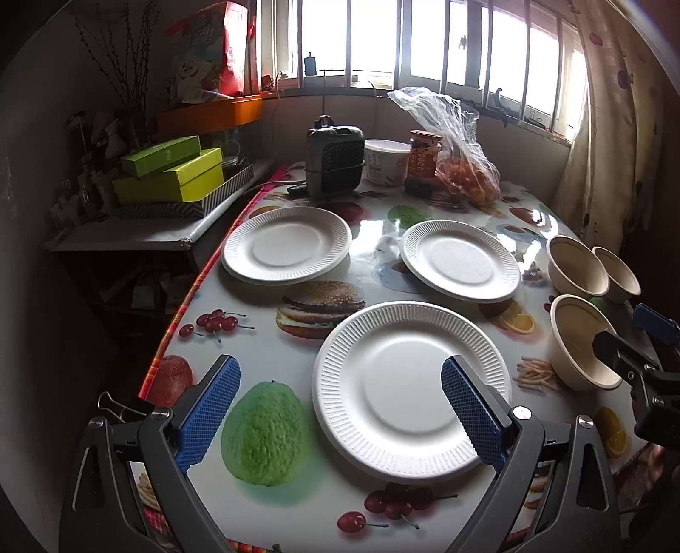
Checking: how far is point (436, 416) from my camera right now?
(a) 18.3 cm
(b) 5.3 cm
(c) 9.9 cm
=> a
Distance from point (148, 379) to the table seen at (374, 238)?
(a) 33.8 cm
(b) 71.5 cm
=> a
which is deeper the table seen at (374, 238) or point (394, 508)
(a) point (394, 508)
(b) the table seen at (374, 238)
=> b
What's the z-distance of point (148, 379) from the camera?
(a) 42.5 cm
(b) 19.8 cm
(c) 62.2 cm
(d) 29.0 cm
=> b
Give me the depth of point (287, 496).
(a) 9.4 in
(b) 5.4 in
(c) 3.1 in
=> b
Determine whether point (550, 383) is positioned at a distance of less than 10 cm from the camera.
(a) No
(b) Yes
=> a
